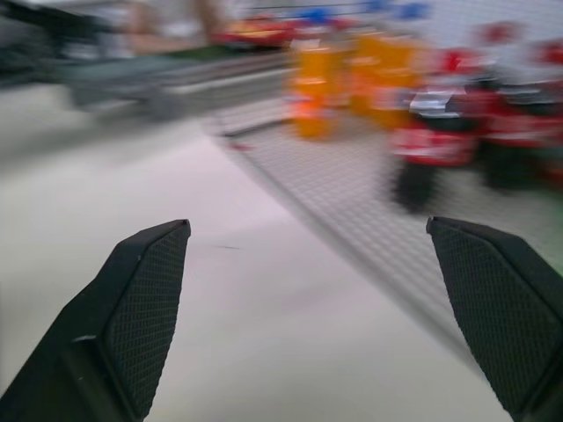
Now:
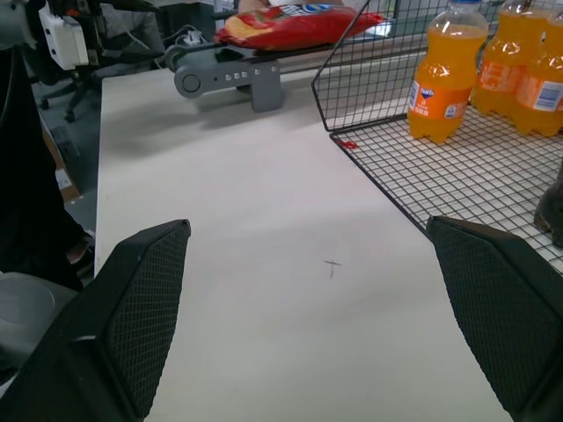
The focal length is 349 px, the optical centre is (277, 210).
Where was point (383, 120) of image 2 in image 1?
[273, 124]
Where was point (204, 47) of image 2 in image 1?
[96, 59]
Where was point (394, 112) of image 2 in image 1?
[281, 117]
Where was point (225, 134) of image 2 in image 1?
[126, 144]
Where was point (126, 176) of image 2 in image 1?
[19, 191]
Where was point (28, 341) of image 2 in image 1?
out of view
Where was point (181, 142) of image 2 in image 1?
[79, 154]
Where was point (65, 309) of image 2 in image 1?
on the gripper
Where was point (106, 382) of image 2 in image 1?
on the gripper
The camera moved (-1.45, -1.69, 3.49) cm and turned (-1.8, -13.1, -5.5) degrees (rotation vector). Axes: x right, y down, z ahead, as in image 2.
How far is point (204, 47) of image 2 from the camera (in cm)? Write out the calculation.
Same point in image 1: (96, 59)
Lens distortion: small
Corrected for the turn = (96, 59) rotated by (1.8, 13.1, 5.5) degrees = (200, 47)
Disparity in x = 200 − 204 = -4 px, too small to triangulate
Depth ≈ 50.1 cm
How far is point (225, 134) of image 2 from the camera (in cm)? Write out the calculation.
Same point in image 1: (126, 144)
Lens distortion: small
Corrected for the turn = (126, 144) rotated by (1.8, 13.1, 5.5) degrees = (220, 128)
Disparity in y = 128 − 134 = -6 px, too small to triangulate
Depth ≈ 45.8 cm
